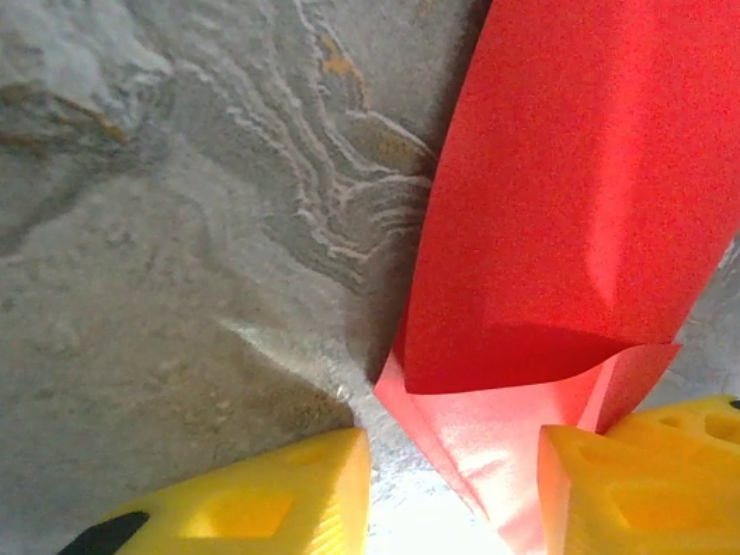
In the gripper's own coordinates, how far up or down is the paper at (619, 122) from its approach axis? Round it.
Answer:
up: 5 cm
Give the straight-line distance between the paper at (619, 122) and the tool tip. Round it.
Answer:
6 cm
